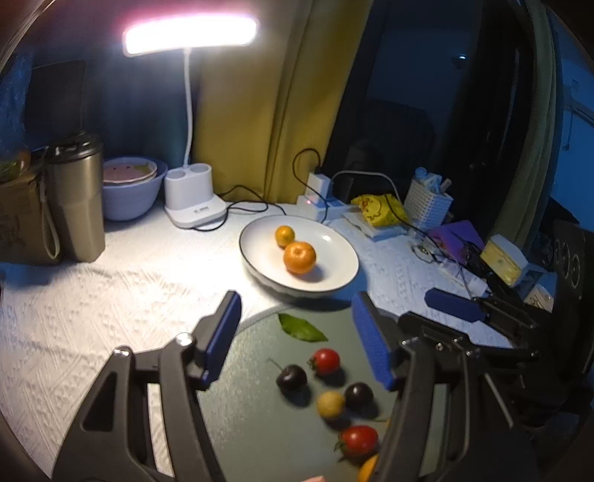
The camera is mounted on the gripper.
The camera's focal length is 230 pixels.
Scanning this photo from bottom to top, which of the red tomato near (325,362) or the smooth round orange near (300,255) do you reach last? The smooth round orange.
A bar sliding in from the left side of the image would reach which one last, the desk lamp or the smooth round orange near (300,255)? The smooth round orange.
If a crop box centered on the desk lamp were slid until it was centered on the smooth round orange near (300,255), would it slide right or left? Right.
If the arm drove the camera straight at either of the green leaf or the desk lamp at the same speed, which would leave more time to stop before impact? The desk lamp.
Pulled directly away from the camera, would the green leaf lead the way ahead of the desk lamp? No.
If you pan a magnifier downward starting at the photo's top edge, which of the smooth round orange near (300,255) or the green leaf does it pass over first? The smooth round orange.
